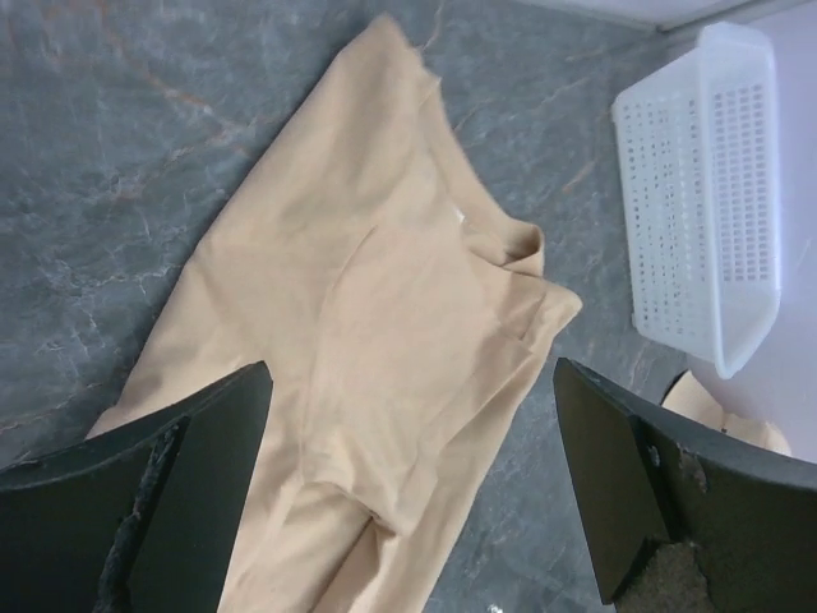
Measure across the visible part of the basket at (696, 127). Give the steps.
Actual size ≈ 29.9 cm
Opposite edges: (693, 49), (701, 358)
Size in pixels = √((701 − 693)² + (358 − 49)²) = 309 px
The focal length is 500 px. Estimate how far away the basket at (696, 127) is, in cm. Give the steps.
Depth = focal length × actual size / size in pixels = 500 × 29.9 / 309 = 48.4 cm
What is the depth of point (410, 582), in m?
0.350
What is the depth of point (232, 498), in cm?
11.8
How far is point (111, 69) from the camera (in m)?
0.223
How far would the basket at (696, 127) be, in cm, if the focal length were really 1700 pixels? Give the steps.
Depth = focal length × actual size / size in pixels = 1700 × 29.9 / 309 = 164.5 cm
